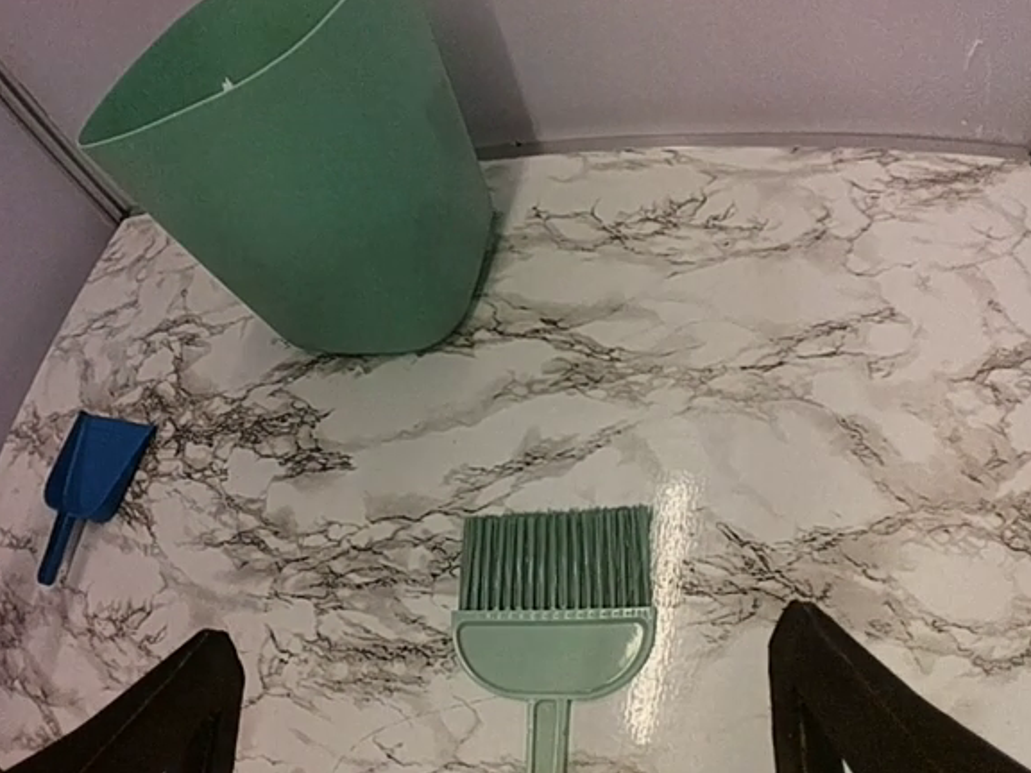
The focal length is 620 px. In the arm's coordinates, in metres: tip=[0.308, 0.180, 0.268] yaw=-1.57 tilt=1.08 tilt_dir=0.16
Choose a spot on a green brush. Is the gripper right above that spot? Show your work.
Green brush: at (553, 625)
Going straight down, the gripper lands at: (625, 704)
Gap right in the image: about -0.038 m
Gap up in the image: about 0.051 m
Image right, in the arm's axes = (cos(yaw), sin(yaw)) = (cos(-1.57), sin(-1.57)) = (0.001, -1.000)
Image up, in the arm's axes = (-sin(yaw), cos(yaw)) = (1.000, 0.001)
Move = gap right * image right + gap up * image up = -0.038 * (0.001, -1.000) + 0.051 * (1.000, 0.001) = (0.051, 0.038) m
Goal = tip + move = (0.308, 0.180) + (0.051, 0.038) = (0.359, 0.218) m
Length of the move = sqrt(0.051^2 + 0.038^2) = 0.064 m
Lined up (within 0.02 m)? 0.064 >= 0.02, so no
